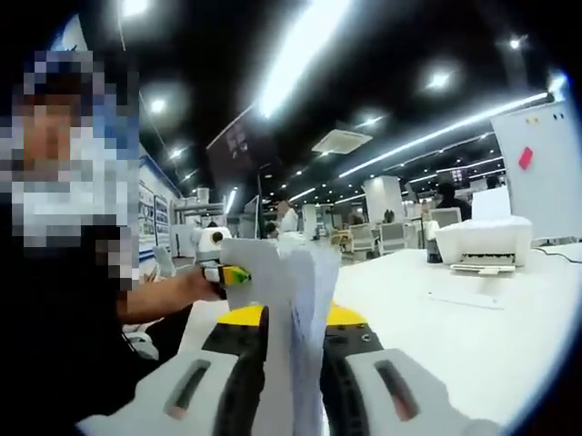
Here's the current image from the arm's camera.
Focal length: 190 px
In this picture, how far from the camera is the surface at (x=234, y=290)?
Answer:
Approximately 29 cm.
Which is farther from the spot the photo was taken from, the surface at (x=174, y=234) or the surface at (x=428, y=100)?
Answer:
The surface at (x=174, y=234).
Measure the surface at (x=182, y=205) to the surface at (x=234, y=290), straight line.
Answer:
Approximately 506 cm.
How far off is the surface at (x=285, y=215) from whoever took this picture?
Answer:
Approximately 319 cm.
